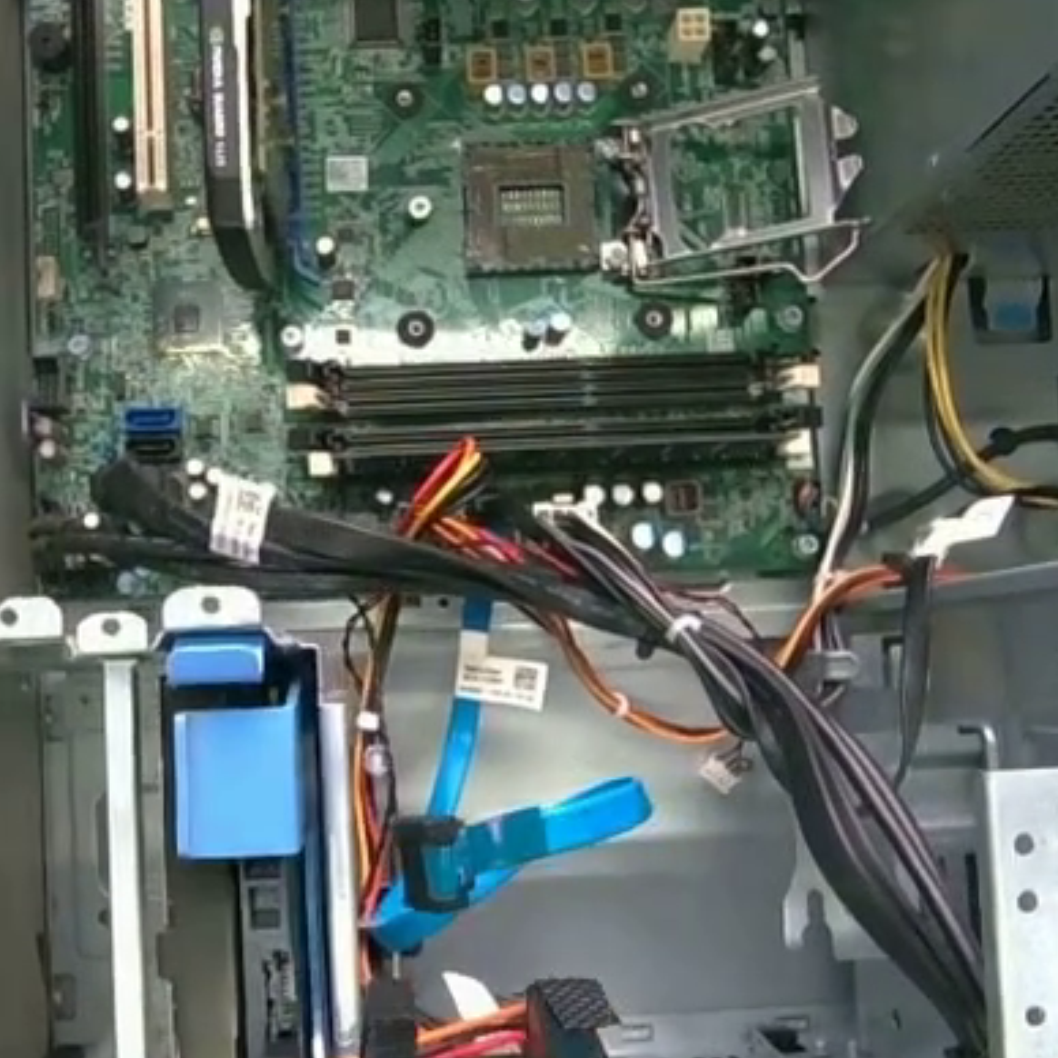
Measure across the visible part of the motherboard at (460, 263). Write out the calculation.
Real size ≈ 24.0 cm
Edge pixels: (34, 263), (819, 263)
Size in pixels = 819 - 34 = 785 px
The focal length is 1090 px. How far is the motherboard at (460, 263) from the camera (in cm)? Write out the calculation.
Depth = focal length · real size / size in pixels = 1090 · 24.0 / 785 = 33.3 cm
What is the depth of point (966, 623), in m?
0.25
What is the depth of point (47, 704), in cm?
34.4
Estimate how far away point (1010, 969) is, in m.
0.19
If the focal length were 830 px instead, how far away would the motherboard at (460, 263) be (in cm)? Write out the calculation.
Depth = focal length · real size / size in pixels = 830 · 24.0 / 785 = 25.4 cm
